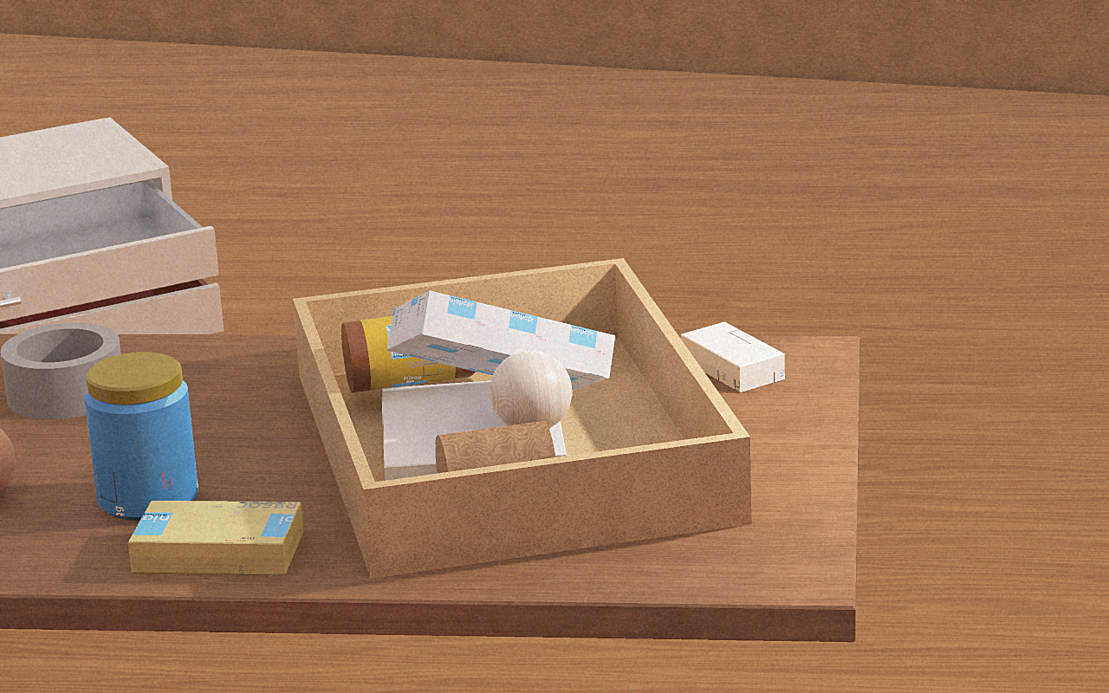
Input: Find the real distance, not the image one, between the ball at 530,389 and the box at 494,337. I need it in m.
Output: 0.07 m
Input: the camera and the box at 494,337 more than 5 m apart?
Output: no
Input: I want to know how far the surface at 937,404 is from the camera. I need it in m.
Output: 4.23 m
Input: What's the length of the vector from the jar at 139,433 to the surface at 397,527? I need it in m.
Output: 0.23 m
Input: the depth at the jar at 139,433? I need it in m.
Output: 2.12 m
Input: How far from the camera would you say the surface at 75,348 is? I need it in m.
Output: 2.41 m
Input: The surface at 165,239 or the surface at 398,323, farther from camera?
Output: the surface at 165,239
